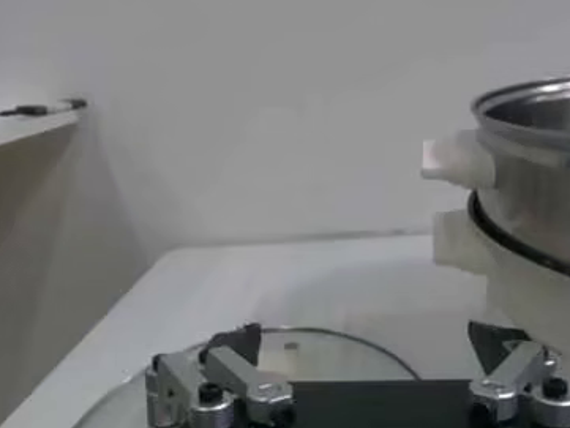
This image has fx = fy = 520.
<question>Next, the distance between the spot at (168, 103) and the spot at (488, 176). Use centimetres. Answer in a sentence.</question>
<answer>A straight line from the spot at (168, 103) to the spot at (488, 176) would be 50.5 cm long.</answer>
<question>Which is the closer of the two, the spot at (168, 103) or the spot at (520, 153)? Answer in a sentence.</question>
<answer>Between the spot at (168, 103) and the spot at (520, 153), the lens is nearest to the spot at (520, 153).</answer>
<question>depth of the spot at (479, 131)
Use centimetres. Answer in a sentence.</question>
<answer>The spot at (479, 131) lies at roughly 30.8 cm from the camera.</answer>
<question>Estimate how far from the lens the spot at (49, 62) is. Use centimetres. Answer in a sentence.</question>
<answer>In this image, the depth of the spot at (49, 62) is roughly 71.1 cm.</answer>
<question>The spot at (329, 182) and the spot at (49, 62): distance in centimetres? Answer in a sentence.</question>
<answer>A straight line from the spot at (329, 182) to the spot at (49, 62) would be 39.9 cm long.</answer>
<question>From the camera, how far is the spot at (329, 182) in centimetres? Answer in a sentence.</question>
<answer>The spot at (329, 182) has a depth from the camera of 69.9 cm.</answer>
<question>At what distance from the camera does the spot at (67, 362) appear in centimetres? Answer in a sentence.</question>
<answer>The spot at (67, 362) sits 52.0 cm from the camera.</answer>
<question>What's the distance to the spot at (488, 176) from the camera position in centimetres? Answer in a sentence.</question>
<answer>Looking through the camera, the spot at (488, 176) is about 29.4 cm away.</answer>
